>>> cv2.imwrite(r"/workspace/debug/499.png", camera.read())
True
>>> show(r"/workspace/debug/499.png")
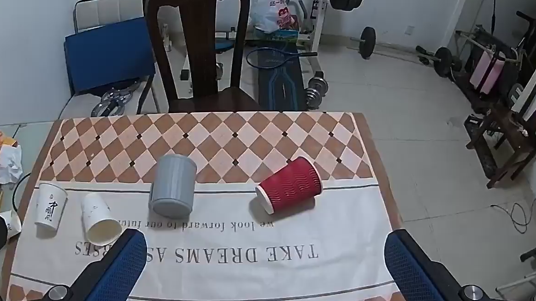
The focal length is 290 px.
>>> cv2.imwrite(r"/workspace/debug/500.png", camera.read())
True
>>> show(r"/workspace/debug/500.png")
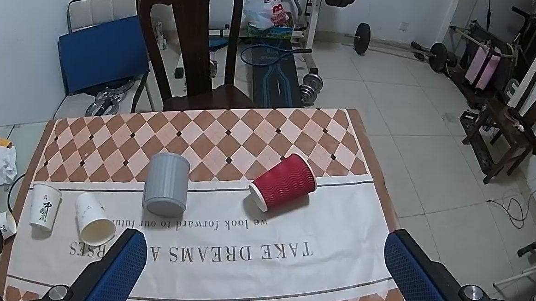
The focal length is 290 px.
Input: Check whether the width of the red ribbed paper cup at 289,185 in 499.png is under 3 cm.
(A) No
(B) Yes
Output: A
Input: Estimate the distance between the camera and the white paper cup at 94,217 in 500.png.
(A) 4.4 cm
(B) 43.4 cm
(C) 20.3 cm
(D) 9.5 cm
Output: B
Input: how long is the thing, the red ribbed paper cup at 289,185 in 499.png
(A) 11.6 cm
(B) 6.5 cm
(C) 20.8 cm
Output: A
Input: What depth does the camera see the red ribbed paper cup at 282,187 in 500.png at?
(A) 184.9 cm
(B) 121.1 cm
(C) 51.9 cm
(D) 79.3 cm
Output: C
